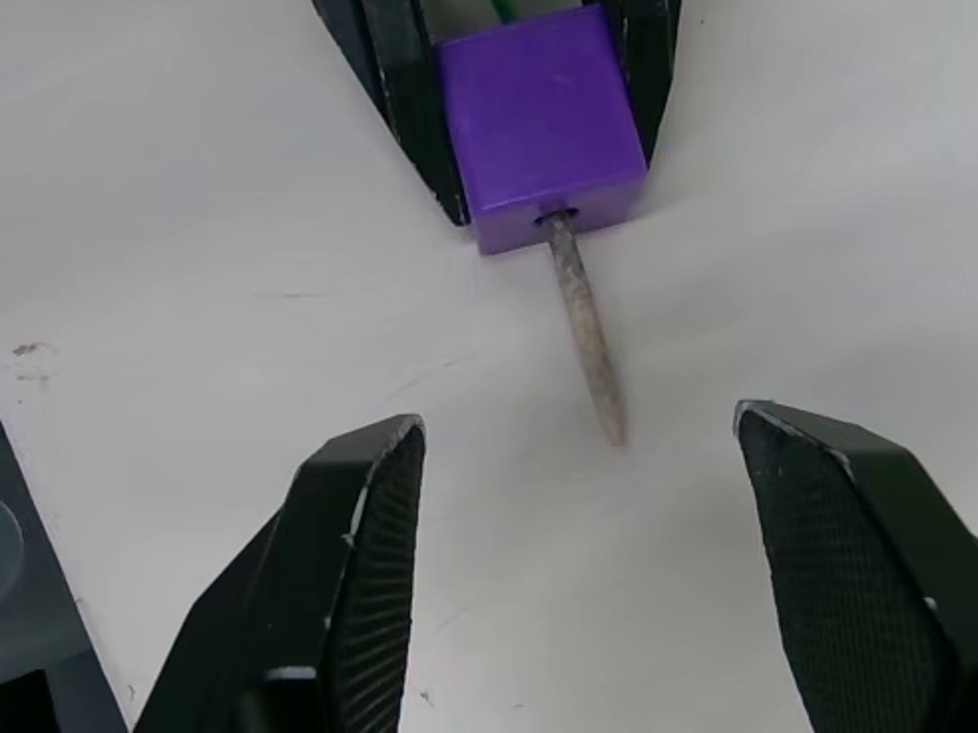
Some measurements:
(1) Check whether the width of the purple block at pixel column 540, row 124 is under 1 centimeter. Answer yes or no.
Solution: No.
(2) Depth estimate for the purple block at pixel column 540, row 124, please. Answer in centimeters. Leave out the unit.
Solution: 12.4
